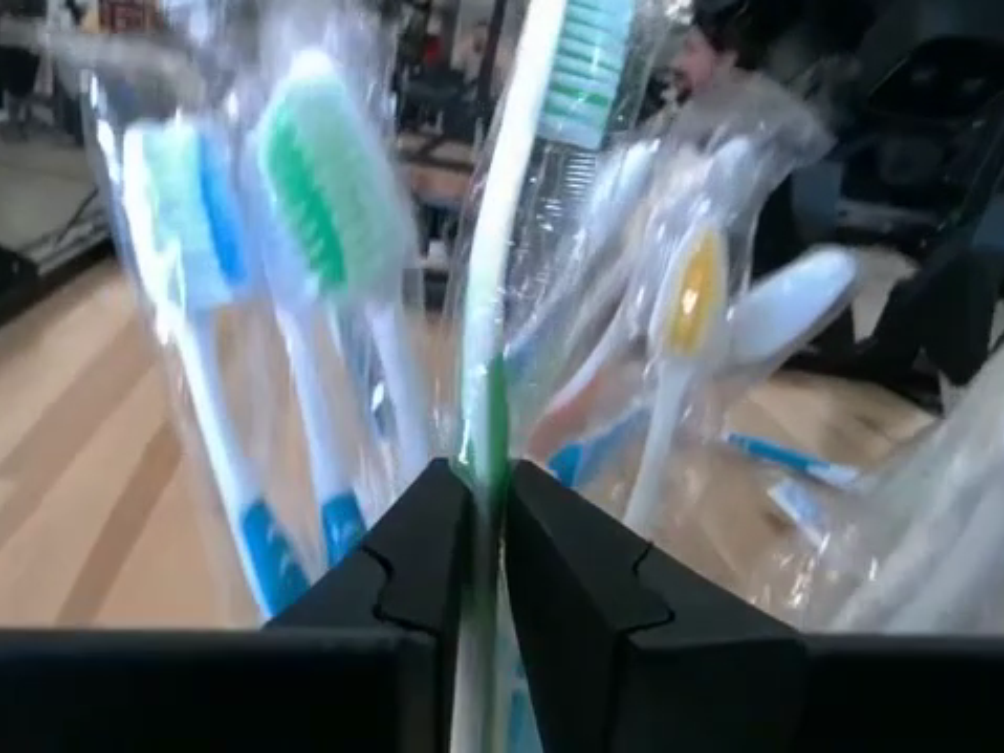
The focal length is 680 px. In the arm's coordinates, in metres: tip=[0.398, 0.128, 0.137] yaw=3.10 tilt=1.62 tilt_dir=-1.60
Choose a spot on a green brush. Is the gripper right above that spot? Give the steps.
Green brush: pixel (478, 420)
Where the gripper would land: (478, 502)
Offset right in the image ≈ -0.002 m
Offset up in the image ≈ -0.003 m
Image right, in the arm's axes = (cos(yaw), sin(yaw)) = (cos(3.10), sin(3.10)) = (-0.999, 0.042)
Image up, in the arm's axes = (-sin(yaw), cos(yaw)) = (-0.042, -0.999)
Move = offset right × image right + offset up × image up = -0.002 × (-0.999, 0.042) + (-0.003) × (-0.042, -0.999) = (0.002, 0.003) m
Goal = tip + move = (0.398, 0.128) + (0.002, 0.003) = (0.400, 0.131) m
Length of the move = √(0.002² + 0.003²) = 0.004 m
Lined up (within 0.02 m)? 0.004 < 0.02, so yes
